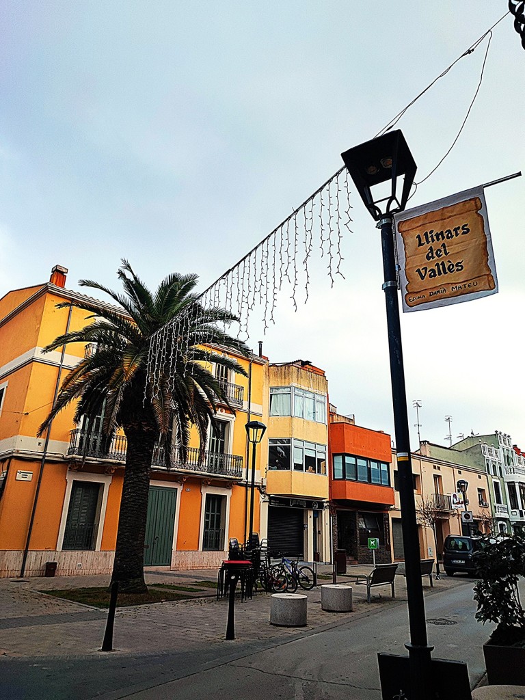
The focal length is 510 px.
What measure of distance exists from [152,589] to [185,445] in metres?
4.62

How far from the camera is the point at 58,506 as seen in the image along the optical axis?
62.4 ft

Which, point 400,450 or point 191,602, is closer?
point 400,450

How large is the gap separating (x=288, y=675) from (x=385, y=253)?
4.95 meters

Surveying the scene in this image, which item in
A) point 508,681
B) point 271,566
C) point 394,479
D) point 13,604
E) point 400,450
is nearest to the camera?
point 400,450

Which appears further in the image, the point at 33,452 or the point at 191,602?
the point at 33,452

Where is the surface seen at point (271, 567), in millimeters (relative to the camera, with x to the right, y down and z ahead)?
(276, 6522, 15141)

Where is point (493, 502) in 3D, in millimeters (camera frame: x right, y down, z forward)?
(23891, 15704, 52188)

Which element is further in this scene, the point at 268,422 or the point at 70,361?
the point at 268,422

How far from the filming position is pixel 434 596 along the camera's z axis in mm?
15133

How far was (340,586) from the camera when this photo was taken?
38.0ft

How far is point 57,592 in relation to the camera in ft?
43.6

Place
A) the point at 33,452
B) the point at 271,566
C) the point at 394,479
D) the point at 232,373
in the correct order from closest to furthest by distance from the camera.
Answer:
1. the point at 271,566
2. the point at 33,452
3. the point at 232,373
4. the point at 394,479

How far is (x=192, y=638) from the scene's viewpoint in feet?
26.0

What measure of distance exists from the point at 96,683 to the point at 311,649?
129 inches

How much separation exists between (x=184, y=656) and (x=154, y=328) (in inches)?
357

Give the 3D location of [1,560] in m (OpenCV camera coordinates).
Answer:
(-8.93, 7.20, 17.27)

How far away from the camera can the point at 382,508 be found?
33938 mm

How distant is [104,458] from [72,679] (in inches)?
592

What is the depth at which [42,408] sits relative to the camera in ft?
64.3

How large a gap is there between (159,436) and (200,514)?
35.0ft

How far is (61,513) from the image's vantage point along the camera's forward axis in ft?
62.6

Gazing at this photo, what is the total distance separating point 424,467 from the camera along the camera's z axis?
40875 mm
